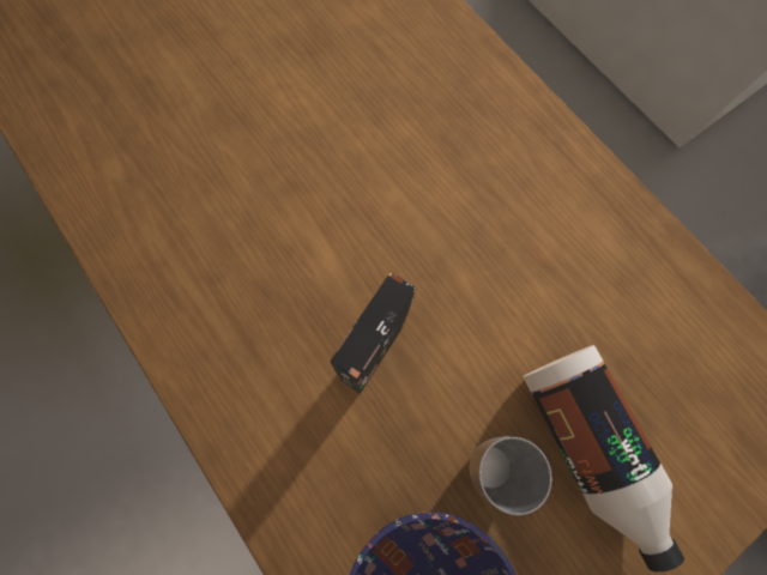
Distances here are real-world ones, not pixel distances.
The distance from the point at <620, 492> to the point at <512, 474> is 90 mm.
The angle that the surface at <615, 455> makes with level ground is 15°.
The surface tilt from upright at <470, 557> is 40°.
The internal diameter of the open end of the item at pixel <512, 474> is 54 mm.
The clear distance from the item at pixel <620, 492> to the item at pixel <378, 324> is 120 mm.
